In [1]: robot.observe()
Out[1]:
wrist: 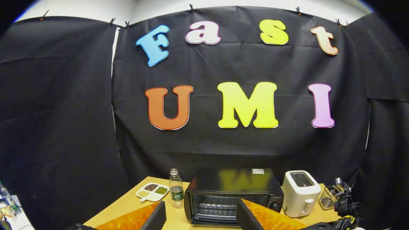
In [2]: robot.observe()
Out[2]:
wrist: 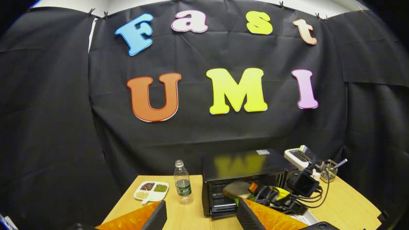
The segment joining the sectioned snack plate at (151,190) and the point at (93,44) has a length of 1068 mm.
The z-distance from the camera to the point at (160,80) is 821 mm.
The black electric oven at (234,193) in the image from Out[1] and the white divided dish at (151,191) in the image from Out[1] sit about 455 mm from each other.
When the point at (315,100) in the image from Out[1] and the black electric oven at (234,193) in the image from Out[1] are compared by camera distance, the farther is the point at (315,100) in the image from Out[1].
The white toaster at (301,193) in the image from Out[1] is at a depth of 394 mm.
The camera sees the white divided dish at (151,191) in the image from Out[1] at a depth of 642 mm.
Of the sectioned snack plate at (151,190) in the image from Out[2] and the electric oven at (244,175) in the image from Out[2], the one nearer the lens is the electric oven.
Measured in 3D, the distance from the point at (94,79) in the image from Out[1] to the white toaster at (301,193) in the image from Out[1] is 1256 mm.
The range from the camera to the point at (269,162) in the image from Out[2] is 479 mm.
